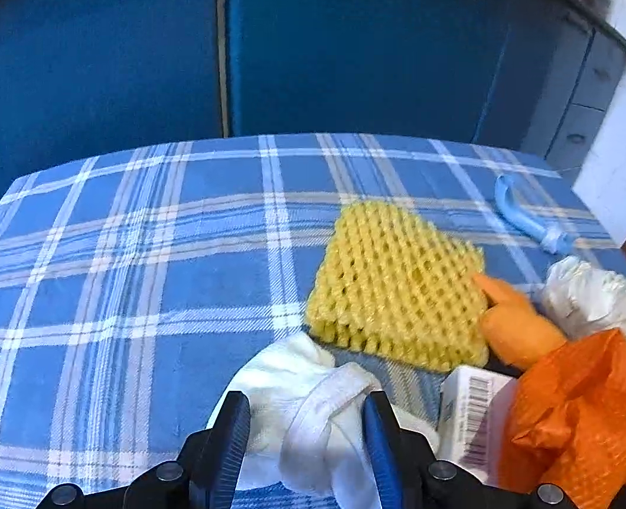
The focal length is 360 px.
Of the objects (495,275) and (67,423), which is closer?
(67,423)

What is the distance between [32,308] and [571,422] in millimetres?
251

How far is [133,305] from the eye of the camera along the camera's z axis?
0.544ft

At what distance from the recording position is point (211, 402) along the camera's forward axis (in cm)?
13.5

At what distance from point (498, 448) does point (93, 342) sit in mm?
184

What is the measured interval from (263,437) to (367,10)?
0.445m

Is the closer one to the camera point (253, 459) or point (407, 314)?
point (253, 459)

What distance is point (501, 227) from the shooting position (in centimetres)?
23.6

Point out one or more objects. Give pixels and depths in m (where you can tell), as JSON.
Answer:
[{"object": "yellow foam fruit net", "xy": [394, 288]}, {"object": "crumpled white cloth", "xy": [310, 423], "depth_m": 0.102}, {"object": "small barcoded box", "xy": [472, 418], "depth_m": 0.118}]

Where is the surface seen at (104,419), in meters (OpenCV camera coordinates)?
(-0.088, 0.066, 0.123)

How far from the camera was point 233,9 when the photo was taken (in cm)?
30.1

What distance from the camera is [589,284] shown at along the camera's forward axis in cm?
14.5

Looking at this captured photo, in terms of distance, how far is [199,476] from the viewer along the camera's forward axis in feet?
0.235

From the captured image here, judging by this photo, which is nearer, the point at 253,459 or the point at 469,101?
the point at 253,459

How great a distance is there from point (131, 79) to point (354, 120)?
0.291 meters

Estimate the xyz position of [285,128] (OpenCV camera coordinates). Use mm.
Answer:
(-33, -157, 432)

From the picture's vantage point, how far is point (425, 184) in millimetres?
264

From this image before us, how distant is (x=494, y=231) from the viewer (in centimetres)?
23.0
